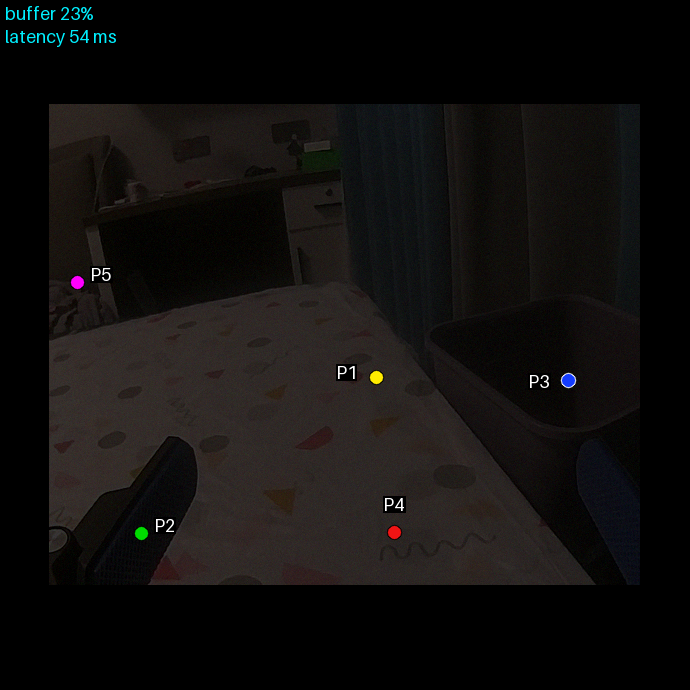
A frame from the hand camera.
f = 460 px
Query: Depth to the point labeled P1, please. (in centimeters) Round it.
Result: 49 cm
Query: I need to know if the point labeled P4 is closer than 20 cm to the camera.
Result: No
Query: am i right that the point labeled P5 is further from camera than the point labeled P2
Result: Yes
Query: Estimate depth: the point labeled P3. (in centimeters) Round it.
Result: 55 cm
